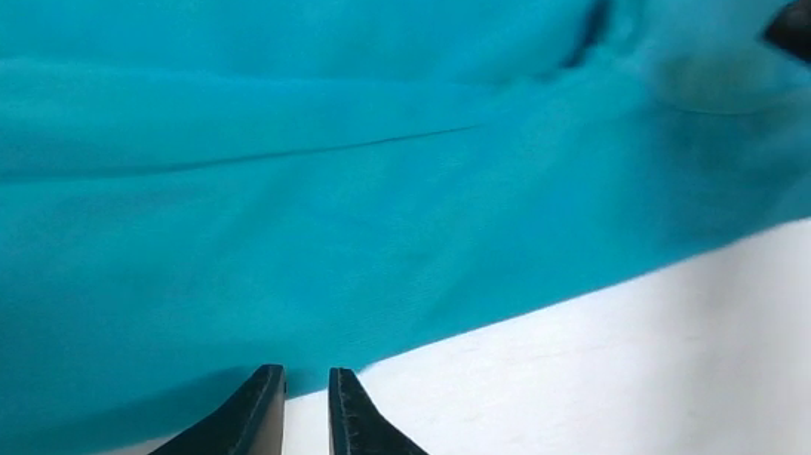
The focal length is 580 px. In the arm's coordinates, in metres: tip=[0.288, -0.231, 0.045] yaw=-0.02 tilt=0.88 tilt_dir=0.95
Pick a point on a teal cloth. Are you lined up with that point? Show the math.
Teal cloth: at (156, 175)
Where the gripper would land if lowered straight down: (249, 354)
Gap right in the picture ≈ -0.025 m
Gap up in the picture ≈ 0.052 m
Picture right, in the arm's axes = (cos(yaw), sin(yaw)) = (cos(-0.02), sin(-0.02)) = (1.000, -0.020)
Picture up, in the arm's axes = (-sin(yaw), cos(yaw)) = (0.020, 1.000)
Move = gap right · picture right + gap up · picture up = -0.025 · (1.000, -0.020) + 0.052 · (0.020, 1.000) = (-0.024, 0.052) m
New position = tip + move = (0.288, -0.231) + (-0.024, 0.052) = (0.264, -0.179) m
Distance to move = √((-0.024)² + 0.052²) = 0.057 m
Lined up (within 0.02 m)? 0.057 ≥ 0.02, so no
